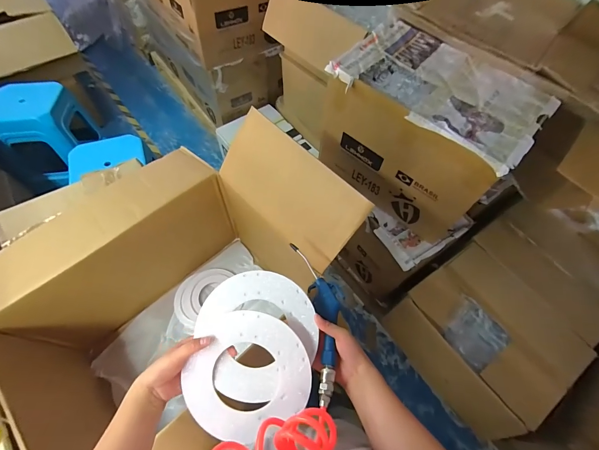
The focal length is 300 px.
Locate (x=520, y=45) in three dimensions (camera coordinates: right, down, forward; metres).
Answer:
(0.730, -0.592, 0.989)

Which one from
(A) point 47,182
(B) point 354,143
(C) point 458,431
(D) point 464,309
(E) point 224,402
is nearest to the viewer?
(E) point 224,402

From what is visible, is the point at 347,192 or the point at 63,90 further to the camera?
the point at 63,90

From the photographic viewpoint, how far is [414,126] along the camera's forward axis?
767 mm

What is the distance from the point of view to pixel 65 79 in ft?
5.09

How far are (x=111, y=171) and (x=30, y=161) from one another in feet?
2.38

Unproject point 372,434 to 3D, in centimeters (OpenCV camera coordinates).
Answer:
(10.1, 28.8, 41.1)

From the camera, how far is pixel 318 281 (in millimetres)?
557

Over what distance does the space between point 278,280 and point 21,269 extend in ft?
2.01

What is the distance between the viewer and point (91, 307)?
851 mm

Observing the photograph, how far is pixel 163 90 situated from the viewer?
2.15 m

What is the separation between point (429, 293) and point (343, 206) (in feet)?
2.28

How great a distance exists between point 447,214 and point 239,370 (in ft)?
2.42

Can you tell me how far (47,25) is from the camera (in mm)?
1445

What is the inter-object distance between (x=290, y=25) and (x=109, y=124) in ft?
4.27

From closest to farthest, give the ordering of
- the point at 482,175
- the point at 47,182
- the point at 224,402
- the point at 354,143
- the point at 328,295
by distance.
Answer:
the point at 224,402 < the point at 328,295 < the point at 482,175 < the point at 354,143 < the point at 47,182

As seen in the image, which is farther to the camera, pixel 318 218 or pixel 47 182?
pixel 47 182

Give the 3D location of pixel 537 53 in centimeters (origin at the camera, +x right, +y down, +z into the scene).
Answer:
(76.9, -55.5, 96.9)

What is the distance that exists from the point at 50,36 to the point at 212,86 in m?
0.82

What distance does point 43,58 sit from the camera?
148.6cm

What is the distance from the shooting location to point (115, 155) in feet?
4.04

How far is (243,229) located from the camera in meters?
1.06

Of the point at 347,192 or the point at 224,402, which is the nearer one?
the point at 224,402
